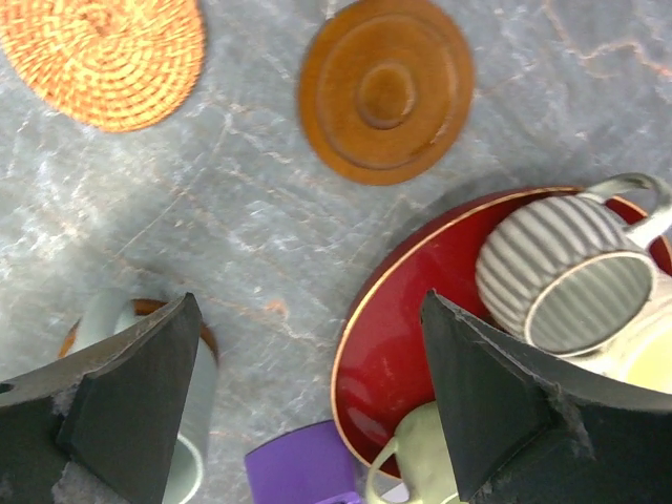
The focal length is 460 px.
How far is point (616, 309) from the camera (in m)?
0.29
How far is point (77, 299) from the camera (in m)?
0.30
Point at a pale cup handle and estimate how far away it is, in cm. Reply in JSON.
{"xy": [643, 231], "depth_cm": 26.1}
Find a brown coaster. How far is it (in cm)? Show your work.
Position in the image: (386, 86)
Endpoints: (299, 92), (471, 92)
Apparent size = 471 - 299 = 172 px
Physical size ~ 10.7 cm
Depth = focal length * physical size / apparent size = 460 * 10.7 / 172 = 28.6 cm
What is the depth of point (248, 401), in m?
0.37
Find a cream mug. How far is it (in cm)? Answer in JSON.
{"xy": [417, 445], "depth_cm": 37.4}
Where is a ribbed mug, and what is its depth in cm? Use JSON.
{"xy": [566, 268], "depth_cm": 25.8}
